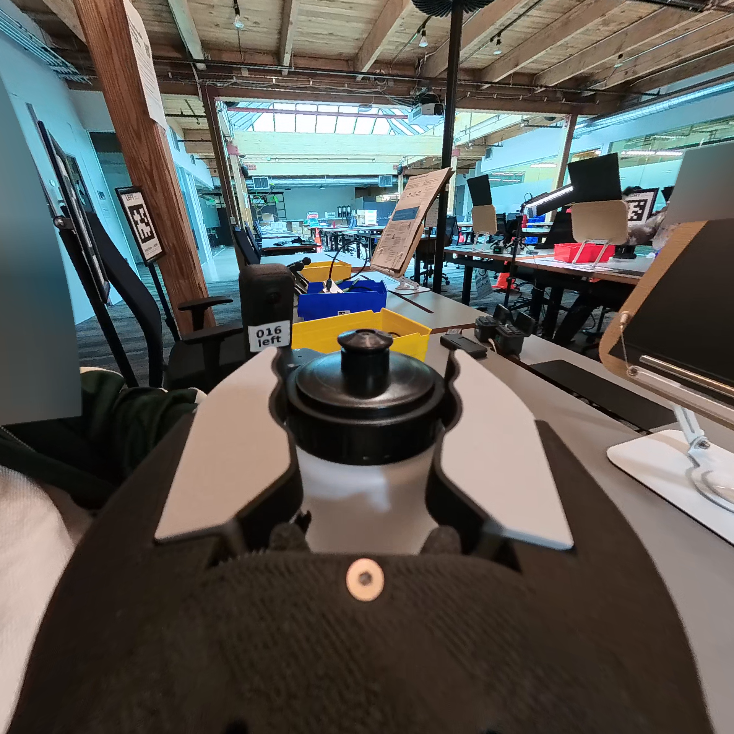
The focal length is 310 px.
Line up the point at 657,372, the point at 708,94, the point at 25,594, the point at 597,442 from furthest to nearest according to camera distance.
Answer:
the point at 708,94
the point at 597,442
the point at 657,372
the point at 25,594

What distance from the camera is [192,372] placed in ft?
3.756

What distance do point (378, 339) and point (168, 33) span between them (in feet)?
21.226

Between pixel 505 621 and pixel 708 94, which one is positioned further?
pixel 708 94

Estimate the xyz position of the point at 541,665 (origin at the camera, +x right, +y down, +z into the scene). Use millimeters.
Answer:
(24, 41, 42)

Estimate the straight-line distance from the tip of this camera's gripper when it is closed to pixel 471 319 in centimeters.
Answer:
95.5

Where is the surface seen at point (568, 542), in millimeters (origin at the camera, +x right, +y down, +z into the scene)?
(40, 34, 60)

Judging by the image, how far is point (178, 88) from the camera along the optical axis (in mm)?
4511

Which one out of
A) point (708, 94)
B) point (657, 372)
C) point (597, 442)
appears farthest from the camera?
point (708, 94)

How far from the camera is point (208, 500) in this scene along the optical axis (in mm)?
66

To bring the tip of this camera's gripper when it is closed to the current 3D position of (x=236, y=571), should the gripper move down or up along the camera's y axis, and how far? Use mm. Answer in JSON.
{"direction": "down", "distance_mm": 41}

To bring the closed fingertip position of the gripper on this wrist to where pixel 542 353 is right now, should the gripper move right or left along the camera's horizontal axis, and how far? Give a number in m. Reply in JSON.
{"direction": "right", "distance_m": 0.439}

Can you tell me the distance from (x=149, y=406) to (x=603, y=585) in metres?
0.444

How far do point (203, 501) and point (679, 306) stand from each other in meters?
0.499

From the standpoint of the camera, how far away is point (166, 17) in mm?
3829

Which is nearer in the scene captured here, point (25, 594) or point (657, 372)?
point (25, 594)

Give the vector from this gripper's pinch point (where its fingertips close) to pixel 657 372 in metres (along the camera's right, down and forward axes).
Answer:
(0.341, 0.014, 0.216)

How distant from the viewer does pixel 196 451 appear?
0.254 feet

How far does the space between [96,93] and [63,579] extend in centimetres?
689.9

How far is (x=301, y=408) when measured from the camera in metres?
0.109

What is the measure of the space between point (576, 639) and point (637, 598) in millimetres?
18

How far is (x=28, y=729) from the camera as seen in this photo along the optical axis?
0.039m

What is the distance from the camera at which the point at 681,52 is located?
469.1 centimetres

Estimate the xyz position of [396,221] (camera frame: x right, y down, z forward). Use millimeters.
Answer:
(134, -665, 1411)

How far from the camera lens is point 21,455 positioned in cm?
26.4

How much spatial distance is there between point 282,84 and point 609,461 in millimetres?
6512
